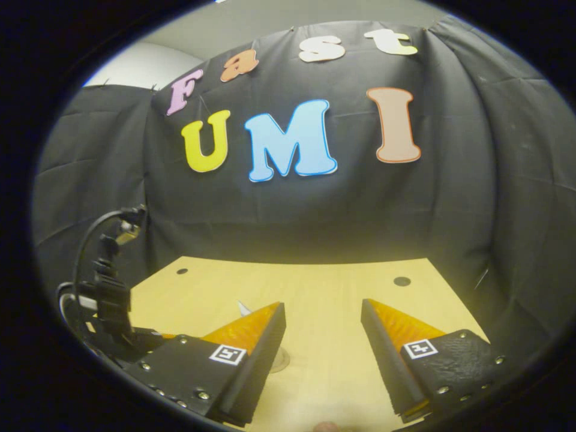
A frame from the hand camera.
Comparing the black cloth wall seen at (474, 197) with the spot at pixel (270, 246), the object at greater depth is the spot at pixel (270, 246).
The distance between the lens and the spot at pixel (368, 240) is 0.610m.
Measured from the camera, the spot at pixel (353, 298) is 0.454m away.
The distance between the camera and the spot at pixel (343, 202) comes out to 0.606m.
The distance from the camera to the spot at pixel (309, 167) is 0.615m.
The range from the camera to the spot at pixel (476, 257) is 0.433m.
